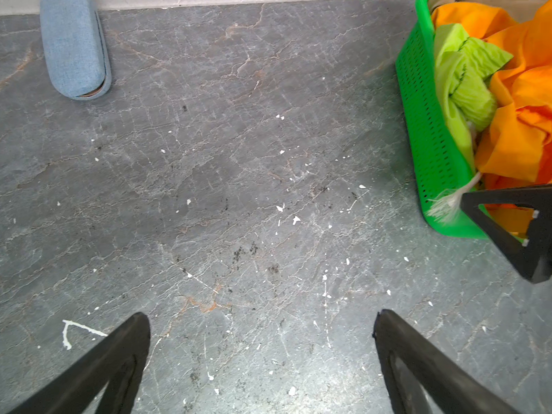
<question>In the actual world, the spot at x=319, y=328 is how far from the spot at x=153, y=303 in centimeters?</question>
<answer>18.2</answer>
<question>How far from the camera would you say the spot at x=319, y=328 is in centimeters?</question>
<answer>27.0</answer>
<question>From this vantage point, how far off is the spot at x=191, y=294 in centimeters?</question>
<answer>24.6</answer>
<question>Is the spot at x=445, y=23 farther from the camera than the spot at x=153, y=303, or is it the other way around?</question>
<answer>spot at x=445, y=23</answer>
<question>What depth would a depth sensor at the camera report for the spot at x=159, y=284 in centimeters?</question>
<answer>24.1</answer>
